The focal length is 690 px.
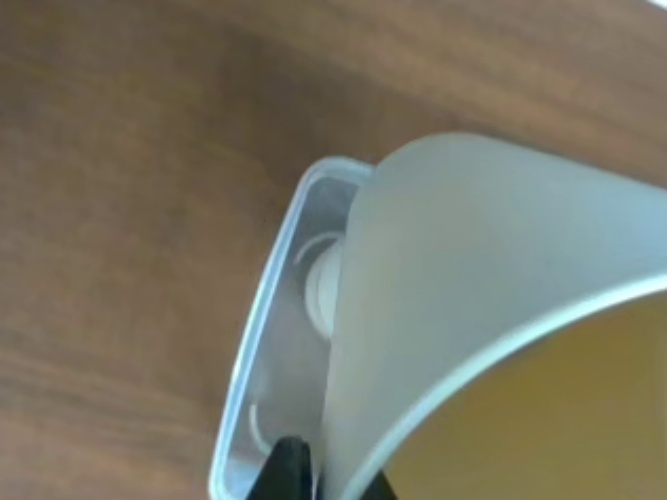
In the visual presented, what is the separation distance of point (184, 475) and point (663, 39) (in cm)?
46.7

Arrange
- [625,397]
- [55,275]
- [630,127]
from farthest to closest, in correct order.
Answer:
1. [630,127]
2. [55,275]
3. [625,397]

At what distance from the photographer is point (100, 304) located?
0.415 metres

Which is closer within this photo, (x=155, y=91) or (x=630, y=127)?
(x=155, y=91)

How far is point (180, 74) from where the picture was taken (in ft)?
1.445

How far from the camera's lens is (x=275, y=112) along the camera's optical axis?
1.478 feet

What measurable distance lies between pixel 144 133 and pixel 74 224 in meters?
0.071

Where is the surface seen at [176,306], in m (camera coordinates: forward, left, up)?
(0.424, 0.097, -0.035)

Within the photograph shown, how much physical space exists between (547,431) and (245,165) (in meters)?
0.320

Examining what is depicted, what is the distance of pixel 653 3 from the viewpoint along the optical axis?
0.523m

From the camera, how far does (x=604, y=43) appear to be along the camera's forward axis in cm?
50.9

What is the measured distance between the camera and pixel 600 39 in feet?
1.670

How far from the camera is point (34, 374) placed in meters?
0.403

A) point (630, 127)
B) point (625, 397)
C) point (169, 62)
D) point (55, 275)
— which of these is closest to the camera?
point (625, 397)

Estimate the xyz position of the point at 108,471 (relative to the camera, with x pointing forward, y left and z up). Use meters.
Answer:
(0.405, 0.132, -0.130)

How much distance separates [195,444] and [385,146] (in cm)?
22.6

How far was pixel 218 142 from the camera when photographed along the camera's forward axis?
1.446 ft

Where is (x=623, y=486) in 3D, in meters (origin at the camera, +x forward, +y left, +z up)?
(0.148, -0.062, -0.050)

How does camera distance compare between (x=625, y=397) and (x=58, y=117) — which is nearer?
(x=625, y=397)

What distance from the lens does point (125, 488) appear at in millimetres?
406

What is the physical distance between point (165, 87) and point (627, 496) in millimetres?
372

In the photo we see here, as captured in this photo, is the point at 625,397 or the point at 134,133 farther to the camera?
the point at 134,133

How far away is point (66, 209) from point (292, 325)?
15.6 centimetres
